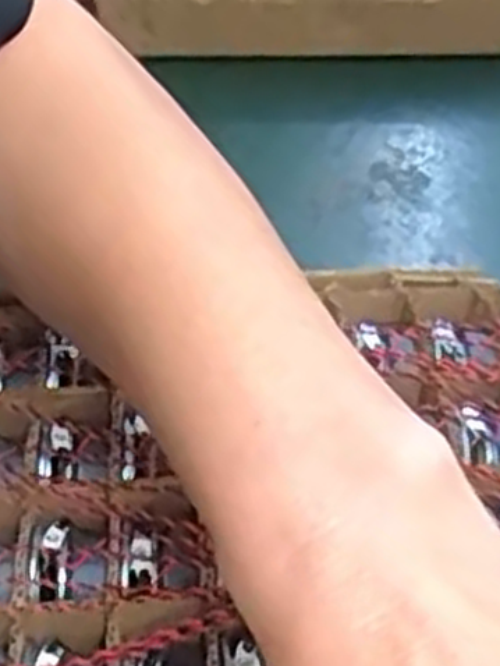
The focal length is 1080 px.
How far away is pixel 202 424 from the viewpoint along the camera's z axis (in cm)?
23.7

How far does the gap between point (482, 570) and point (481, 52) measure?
0.457 metres

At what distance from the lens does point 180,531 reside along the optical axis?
30.3 centimetres

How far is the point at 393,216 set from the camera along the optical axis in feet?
1.689

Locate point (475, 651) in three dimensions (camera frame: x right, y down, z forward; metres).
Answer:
(0.040, 0.057, 0.197)

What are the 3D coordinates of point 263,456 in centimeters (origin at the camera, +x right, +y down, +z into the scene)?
(0.3, 2.6, 22.6)

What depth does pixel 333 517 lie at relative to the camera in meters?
0.217

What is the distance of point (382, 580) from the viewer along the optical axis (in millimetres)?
208

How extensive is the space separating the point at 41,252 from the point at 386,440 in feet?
0.383

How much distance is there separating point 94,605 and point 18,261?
0.100m

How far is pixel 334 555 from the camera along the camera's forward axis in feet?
0.698

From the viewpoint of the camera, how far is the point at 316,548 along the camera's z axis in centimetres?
21.4

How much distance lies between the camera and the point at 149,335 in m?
0.256

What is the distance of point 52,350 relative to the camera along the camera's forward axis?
1.199ft

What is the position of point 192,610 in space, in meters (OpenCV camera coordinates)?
(-0.015, 0.073, 0.283)

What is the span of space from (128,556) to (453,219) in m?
0.278
